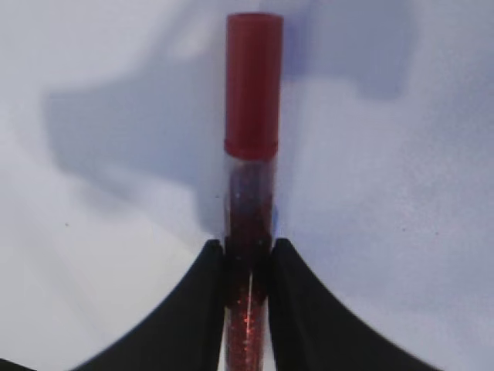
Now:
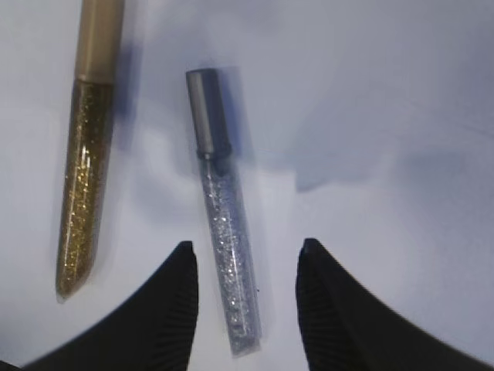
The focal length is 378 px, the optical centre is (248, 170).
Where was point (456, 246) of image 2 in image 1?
out of view
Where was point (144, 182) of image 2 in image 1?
out of view
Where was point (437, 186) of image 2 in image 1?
out of view
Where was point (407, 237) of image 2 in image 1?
out of view
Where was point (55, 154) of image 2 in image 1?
out of view
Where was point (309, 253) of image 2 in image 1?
on the gripper
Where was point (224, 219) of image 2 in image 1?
out of view
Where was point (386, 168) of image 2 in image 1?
out of view
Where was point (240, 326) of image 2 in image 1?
out of view
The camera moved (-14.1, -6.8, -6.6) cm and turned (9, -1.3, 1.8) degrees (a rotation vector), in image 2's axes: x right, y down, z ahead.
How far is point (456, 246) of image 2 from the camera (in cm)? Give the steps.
In image 1: out of view, so can't triangulate
Estimated depth ≈ 16.3 cm
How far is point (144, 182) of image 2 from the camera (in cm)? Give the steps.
In image 1: out of view, so can't triangulate
Estimated depth ≈ 16.0 cm
